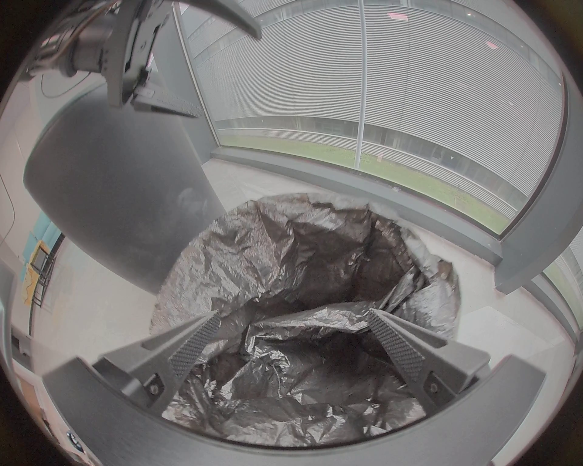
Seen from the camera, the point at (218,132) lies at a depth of 79.3 cm.
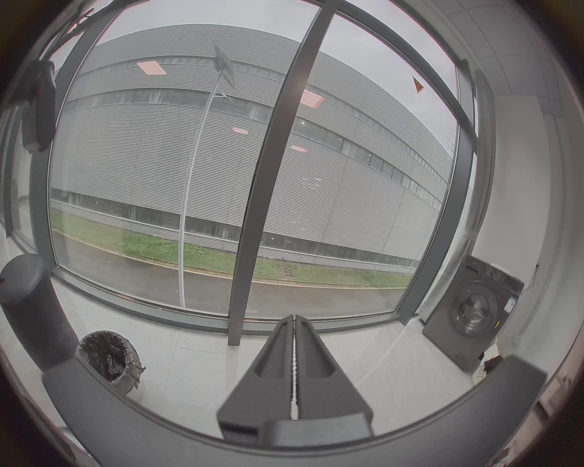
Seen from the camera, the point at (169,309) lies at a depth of 70.8 cm.
